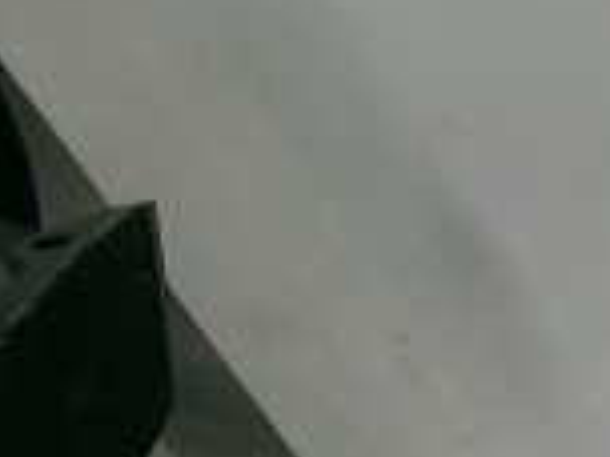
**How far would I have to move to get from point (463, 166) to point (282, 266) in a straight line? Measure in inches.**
1.5 inches.

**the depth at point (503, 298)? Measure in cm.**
15.8 centimeters.

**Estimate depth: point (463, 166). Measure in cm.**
15.4 centimeters.

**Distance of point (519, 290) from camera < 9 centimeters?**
No.

